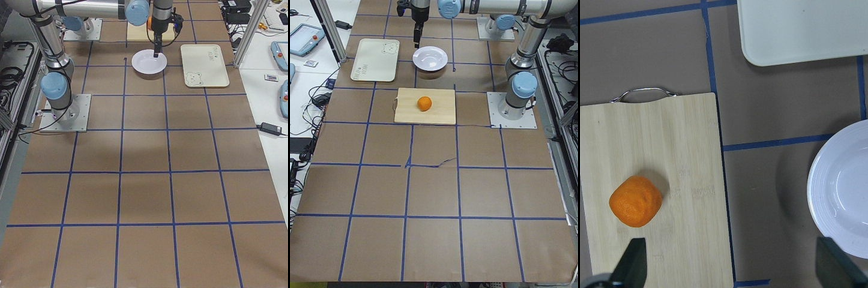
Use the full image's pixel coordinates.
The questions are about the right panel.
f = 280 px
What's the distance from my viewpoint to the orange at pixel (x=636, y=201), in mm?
Around 404 mm.
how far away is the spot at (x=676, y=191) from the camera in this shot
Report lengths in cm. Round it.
Around 46 cm.
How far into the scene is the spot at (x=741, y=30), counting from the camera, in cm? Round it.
Around 45 cm.
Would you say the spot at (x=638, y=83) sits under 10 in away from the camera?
No.
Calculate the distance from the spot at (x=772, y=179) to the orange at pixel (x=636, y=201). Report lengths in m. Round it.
Around 0.22 m.
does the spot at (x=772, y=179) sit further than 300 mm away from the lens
Yes.
